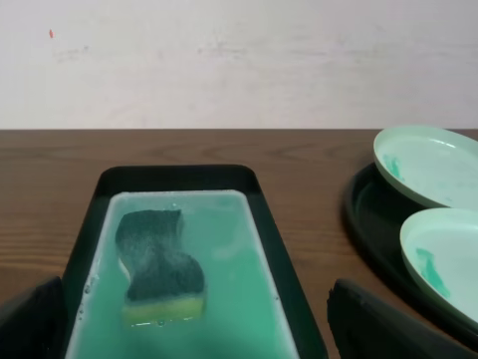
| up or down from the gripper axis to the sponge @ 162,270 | Down |
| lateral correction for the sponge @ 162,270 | Left |
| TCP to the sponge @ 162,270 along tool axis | 168 mm |
